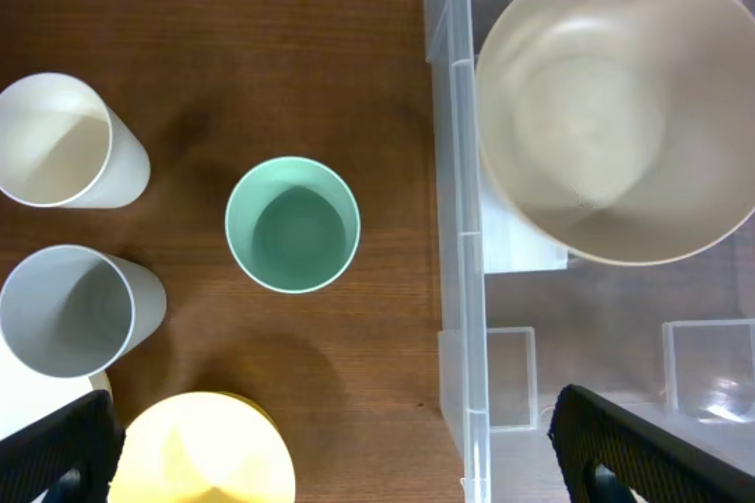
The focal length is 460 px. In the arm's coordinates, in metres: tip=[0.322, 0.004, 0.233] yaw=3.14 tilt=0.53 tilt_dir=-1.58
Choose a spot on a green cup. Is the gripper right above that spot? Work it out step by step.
Green cup: at (291, 215)
Spot straight below the gripper: (338, 321)
Gap right in the picture ≈ -0.035 m
Gap up in the picture ≈ 0.078 m
Picture right, in the arm's axes = (cos(yaw), sin(yaw)) = (cos(3.14), sin(3.14)) = (-1.000, 0.002)
Picture up, in the arm's axes = (-sin(yaw), cos(yaw)) = (-0.002, -1.000)
Move = gap right · picture right + gap up · picture up = -0.035 · (-1.000, 0.002) + 0.078 · (-0.002, -1.000) = (0.035, -0.078) m
Target = tip + move = (0.322, 0.004) + (0.035, -0.078) = (0.357, -0.074) m
Distance to move = √(0.035² + (-0.078)²) = 0.085 m
Lined up (within 0.02 m)? 0.085 ≥ 0.02, so no
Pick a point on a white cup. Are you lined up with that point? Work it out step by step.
White cup: at (83, 299)
Spot straight below the gripper: (338, 321)
Gap right in the picture ≈ -0.182 m
Gap up in the picture ≈ 0.015 m
Picture right, in the arm's axes = (cos(yaw), sin(yaw)) = (cos(3.14), sin(3.14)) = (-1.000, 0.002)
Picture up, in the arm's axes = (-sin(yaw), cos(yaw)) = (-0.002, -1.000)
Move = gap right · picture right + gap up · picture up = -0.182 · (-1.000, 0.002) + 0.015 · (-0.002, -1.000) = (0.182, -0.015) m
Target = tip + move = (0.322, 0.004) + (0.182, -0.015) = (0.504, -0.011) m
Distance to move = √(0.182² + (-0.015)²) = 0.183 m
Lined up (within 0.02 m)? 0.183 ≥ 0.02, so no
